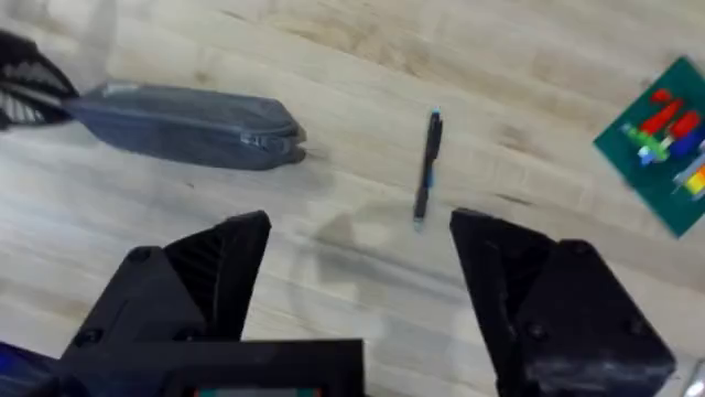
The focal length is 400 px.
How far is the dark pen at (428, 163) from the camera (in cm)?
48.0
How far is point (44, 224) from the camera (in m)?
0.465
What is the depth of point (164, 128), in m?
0.390
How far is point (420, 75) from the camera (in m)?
0.491
